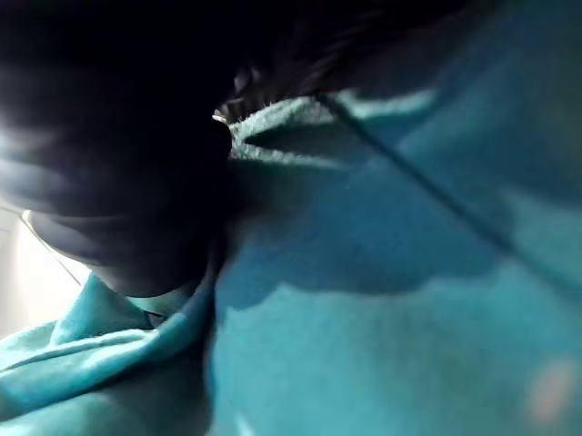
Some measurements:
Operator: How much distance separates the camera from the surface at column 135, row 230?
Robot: Somewhere near 61mm.
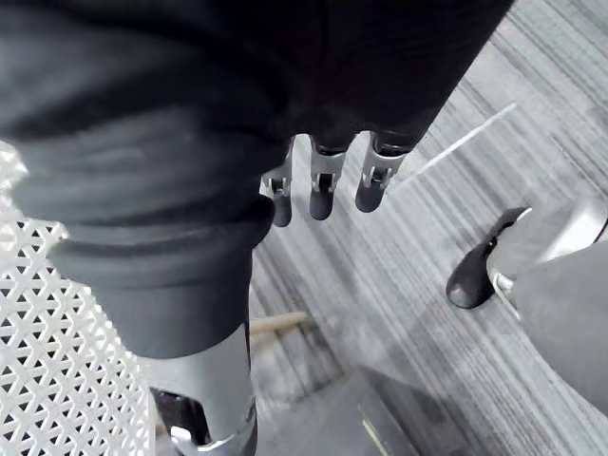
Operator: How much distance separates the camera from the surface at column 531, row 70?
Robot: Somewhere near 509mm.
